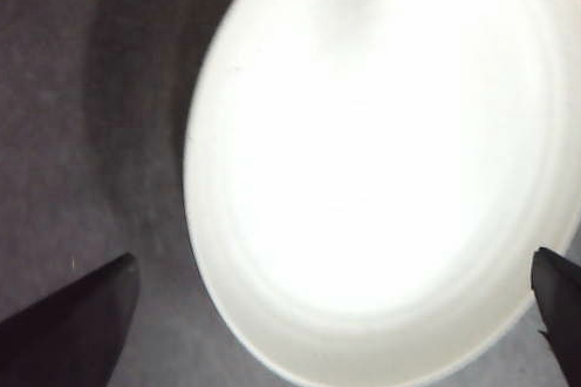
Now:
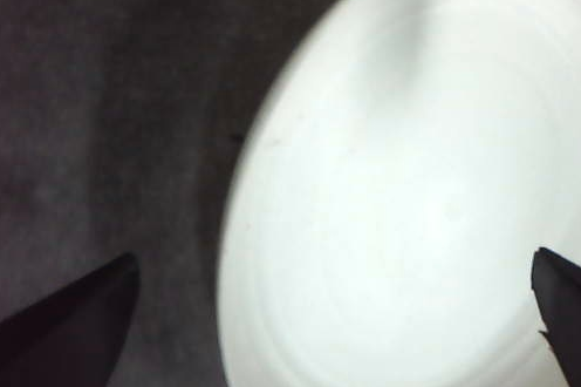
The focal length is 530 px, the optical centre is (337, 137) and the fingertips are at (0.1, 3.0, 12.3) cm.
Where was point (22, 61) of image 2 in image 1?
out of view
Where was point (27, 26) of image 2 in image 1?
out of view
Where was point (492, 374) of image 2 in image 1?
[442, 300]
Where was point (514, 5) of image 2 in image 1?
out of view
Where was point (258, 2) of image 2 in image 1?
out of view
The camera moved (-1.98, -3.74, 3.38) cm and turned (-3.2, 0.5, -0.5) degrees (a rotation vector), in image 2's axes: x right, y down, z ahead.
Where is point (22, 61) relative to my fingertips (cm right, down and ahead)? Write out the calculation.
In image 1: out of view, so can't triangulate
Depth by eye ≈ 12.6 cm
Right of the camera = (x − centre x) × depth ÷ focal length = (22 − 337) × 12.6 ÷ 530 = -7.5 cm
Down from the camera = (y − centre y) × depth ÷ focal length = (61 − 137) × 12.6 ÷ 530 = -1.8 cm
From the fingertips = (right, down, depth) − fingertips = (-7.5, -1.8, 12.6) − (0.1, 3.0, 12.3) = (-7.6, -4.8, 0.3) cm
Between the fingers? no
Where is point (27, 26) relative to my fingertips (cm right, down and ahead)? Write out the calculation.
In image 1: out of view, so can't triangulate
Depth by eye ≈ 12.5 cm
Right of the camera = (x − centre x) × depth ÷ focal length = (27 − 337) × 12.5 ÷ 530 = -7.3 cm
Down from the camera = (y − centre y) × depth ÷ focal length = (26 − 137) × 12.5 ÷ 530 = -2.6 cm
From the fingertips = (right, down, depth) − fingertips = (-7.3, -2.6, 12.5) − (0.1, 3.0, 12.3) = (-7.4, -5.6, 0.2) cm
Between the fingers? no
